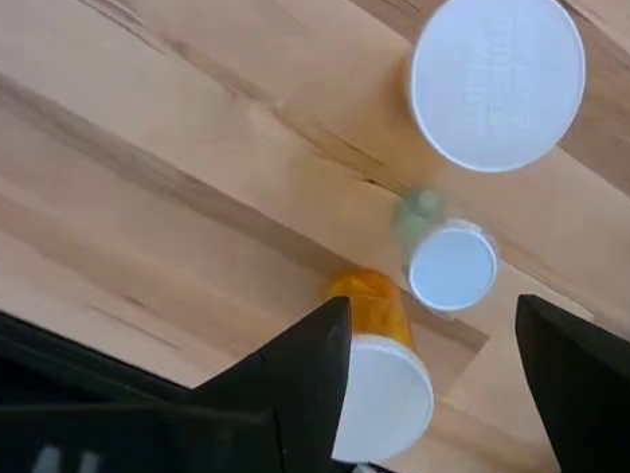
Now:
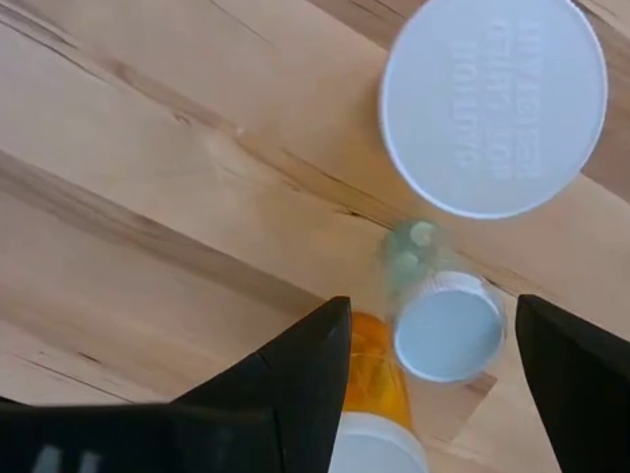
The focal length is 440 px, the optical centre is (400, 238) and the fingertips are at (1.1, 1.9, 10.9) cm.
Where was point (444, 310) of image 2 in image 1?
[450, 247]
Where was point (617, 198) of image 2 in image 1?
[599, 177]
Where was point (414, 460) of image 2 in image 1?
[423, 380]
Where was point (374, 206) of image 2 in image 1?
[387, 174]
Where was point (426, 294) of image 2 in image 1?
[435, 235]
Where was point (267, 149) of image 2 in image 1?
[301, 121]
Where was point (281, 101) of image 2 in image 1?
[315, 80]
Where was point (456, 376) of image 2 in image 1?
[458, 306]
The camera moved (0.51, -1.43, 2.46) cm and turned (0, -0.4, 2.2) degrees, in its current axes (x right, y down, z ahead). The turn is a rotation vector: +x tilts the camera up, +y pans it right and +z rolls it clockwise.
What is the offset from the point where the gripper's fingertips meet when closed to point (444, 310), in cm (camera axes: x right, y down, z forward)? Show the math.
Match in image 1: (450, 247)
Lens distortion: small
Without the rotation = (450, 247) rotated by (0, 0.4, -2.2) degrees = (453, 245)
Disparity in y = 245 - 310 = -65 px
Pixels from centre = 245 - 238 = 7 px
Depth = (focal length × move down - pixels from centre × move ahead) / disparity = (440 × (-1.43) - 7 × 2.46) / (-65) = (-629.2 - 17.22) / (-65) = -646.42 / (-65) = 9.9 cm
Right of the camera = (x - centre x) × depth / focal length = (444 - 400) × 9.9 / 440 = 1.0 cm
Down from the camera = (y - centre y) × depth / focal length = (310 - 238) × 9.9 / 440 = 1.6 cm
From the fingertips = (right, down, depth) - fingertips = (1.0, 1.6, 9.9) - (1.1, 1.9, 10.9) = (-0.1, -0.3, -1.0) cm
Is that point where the fingertips would close? yes
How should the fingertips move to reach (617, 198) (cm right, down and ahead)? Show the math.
Match in image 1: (599, 177)
Lens distortion: small
Without the rotation = (599, 177) rotated by (0, 0.4, -2.2) degrees = (600, 169)
Disparity in y = 169 - 198 = -29 px
Pixels from centre = 169 - 238 = -69 px
Depth = (focal length × move down - pixels from centre × move ahead) / disparity = (440 × (-1.43) - (-69) × 2.46) / (-29) = (-629.2 - (-169.74)) / (-29) = -459.46 / (-29) = 15.8 cm
Right of the camera = (x - centre x) × depth / focal length = (617 - 400) × 15.8 / 440 = 7.8 cm
Down from the camera = (y - centre y) × depth / focal length = (198 - 238) × 15.8 / 440 = -1.4 cm
From the fingertips = (right, down, depth) - fingertips = (7.8, -1.4, 15.8) - (1.1, 1.9, 10.9) = (6.7, -3.3, 4.9) cm
Is that point where the fingertips would close? no
